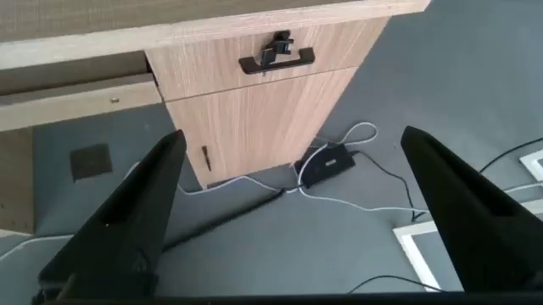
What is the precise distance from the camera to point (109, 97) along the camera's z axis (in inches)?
13.43

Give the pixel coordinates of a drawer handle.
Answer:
(286, 64)

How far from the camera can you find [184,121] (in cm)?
44.3
